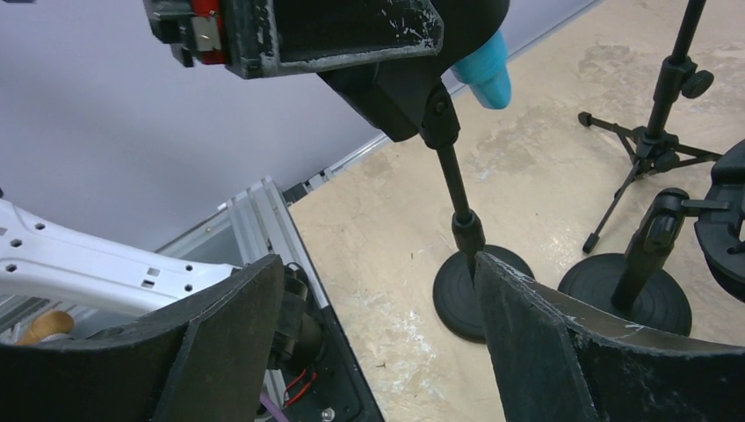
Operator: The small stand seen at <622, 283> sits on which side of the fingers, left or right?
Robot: Right.
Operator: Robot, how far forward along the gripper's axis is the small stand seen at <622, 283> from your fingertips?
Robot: 9.3 cm.
